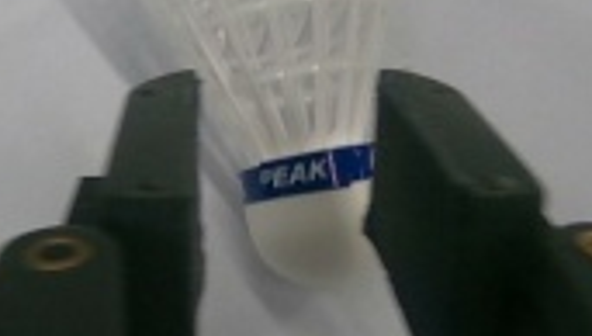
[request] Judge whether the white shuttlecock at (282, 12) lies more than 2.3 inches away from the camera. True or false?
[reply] true
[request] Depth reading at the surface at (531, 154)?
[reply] about 6.3 inches
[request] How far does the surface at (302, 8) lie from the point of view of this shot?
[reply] about 5.2 inches
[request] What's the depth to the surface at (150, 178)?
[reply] about 3.2 inches
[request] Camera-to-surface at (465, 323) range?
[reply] about 3.3 inches
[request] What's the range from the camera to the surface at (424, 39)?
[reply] about 6.6 inches
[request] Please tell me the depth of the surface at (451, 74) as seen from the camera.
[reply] about 6.5 inches
